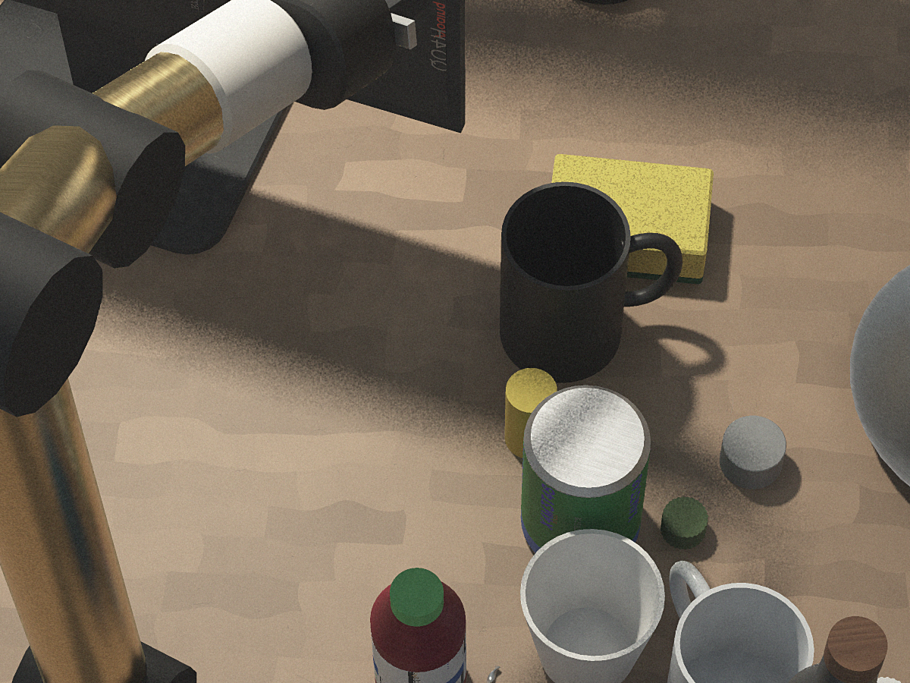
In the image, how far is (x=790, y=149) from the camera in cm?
168.8

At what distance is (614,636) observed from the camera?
150.2 cm

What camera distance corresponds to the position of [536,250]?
1594mm

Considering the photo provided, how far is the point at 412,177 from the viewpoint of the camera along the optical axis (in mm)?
1678

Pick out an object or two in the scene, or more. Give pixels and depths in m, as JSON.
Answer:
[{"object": "can", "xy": [583, 465], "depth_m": 1.441}, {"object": "cap", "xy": [684, 523], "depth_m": 1.526}]

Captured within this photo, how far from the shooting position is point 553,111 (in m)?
1.705

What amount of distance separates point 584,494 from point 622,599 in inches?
3.51

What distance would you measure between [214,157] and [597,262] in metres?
0.274

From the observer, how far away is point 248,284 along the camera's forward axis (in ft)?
5.365

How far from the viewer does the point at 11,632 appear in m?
1.510

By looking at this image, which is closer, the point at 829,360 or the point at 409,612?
the point at 409,612

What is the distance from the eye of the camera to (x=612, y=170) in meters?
1.634

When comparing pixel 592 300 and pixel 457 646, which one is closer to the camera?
pixel 457 646

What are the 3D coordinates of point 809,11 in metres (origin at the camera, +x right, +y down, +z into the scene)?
(0.248, -0.231, 1.748)

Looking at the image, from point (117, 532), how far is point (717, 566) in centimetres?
37.0

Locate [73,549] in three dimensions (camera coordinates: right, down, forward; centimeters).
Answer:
(-16.9, 9.2, 110.5)

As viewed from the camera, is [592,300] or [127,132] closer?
[127,132]

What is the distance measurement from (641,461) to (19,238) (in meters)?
0.581
